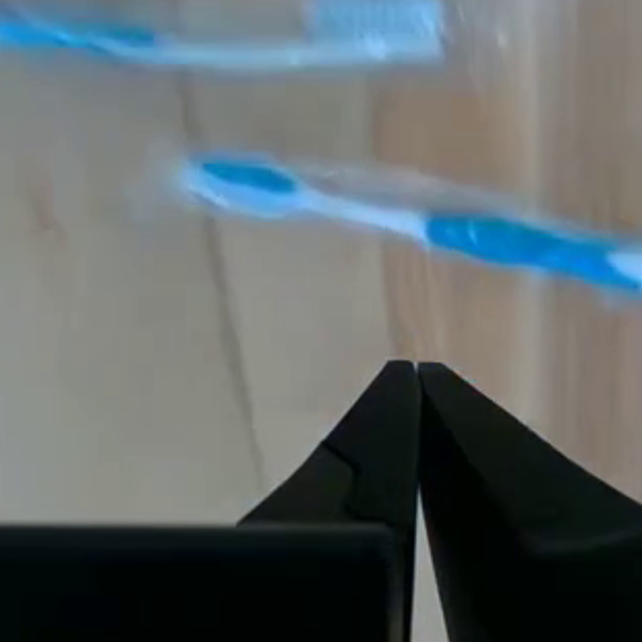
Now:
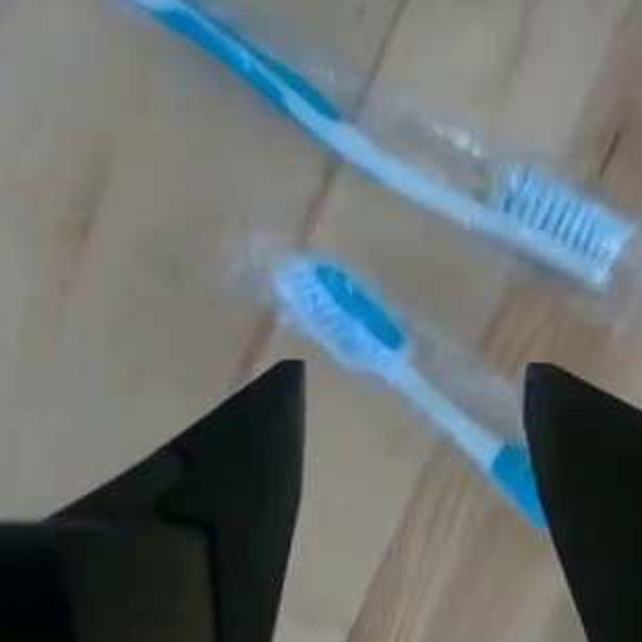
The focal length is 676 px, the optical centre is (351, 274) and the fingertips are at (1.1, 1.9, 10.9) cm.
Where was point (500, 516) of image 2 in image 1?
[461, 270]
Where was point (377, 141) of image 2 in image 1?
[198, 39]
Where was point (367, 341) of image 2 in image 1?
[276, 196]
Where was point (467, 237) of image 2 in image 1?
[310, 74]
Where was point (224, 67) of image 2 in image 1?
[55, 50]
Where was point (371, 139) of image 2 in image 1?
[192, 41]
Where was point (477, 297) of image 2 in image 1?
[351, 117]
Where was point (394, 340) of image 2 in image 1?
[292, 187]
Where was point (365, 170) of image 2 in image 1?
[203, 67]
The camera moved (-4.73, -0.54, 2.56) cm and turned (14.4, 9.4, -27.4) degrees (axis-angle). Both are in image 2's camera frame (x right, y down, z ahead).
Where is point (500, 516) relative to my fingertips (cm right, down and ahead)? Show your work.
In image 1: (461, 270)
Lens distortion: small
Without the rotation = (461, 270) rotated by (-14.4, -9.4, 27.4) degrees = (303, 463)
Parallax in x = 303 − 500 = -197 px
Pixels from centre = 303 − 351 = -48 px
Depth = (focal length × move right − pixels from centre × move ahead) ÷ parallax = (676 × (-4.73) − (-48) × 2.56) ÷ (-197) = (-3197.48 − (-122.88)) ÷ (-197) = -3074.6 ÷ (-197) = 15.6 cm
Right of the camera = (x − centre x) × depth ÷ focal length = (500 − 351) × 15.6 ÷ 676 = 3.4 cm
Down from the camera = (y − centre y) × depth ÷ focal length = (516 − 274) × 15.6 ÷ 676 = 5.6 cm
From the fingertips = (right, down, depth) − fingertips = (3.4, 5.6, 15.6) − (1.1, 1.9, 10.9) = (2.3, 3.7, 4.7) cm
Between the fingers? no
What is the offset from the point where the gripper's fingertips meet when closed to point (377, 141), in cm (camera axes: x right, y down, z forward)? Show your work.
In image 1: (198, 39)
Lens distortion: small
Without the rotation = (198, 39) rotated by (-14.4, -9.4, 27.4) degrees = (179, 139)
Parallax in x = 179 − 377 = -198 px
Pixels from centre = 179 − 351 = -172 px
Depth = (focal length × move right − pixels from centre × move ahead) ÷ parallax = (676 × (-4.73) − (-172) × 2.56) ÷ (-198) = (-3197.48 − (-440.32)) ÷ (-198) = -2757.16 ÷ (-198) = 13.9 cm
Right of the camera = (x − centre x) × depth ÷ focal length = (377 − 351) × 13.9 ÷ 676 = 0.5 cm
Down from the camera = (y − centre y) × depth ÷ focal length = (141 − 274) × 13.9 ÷ 676 = -2.7 cm
From the fingertips = (right, down, depth) − fingertips = (0.5, -2.7, 13.9) − (1.1, 1.9, 10.9) = (-0.6, -4.6, 3.0) cm
Between the fingers? no
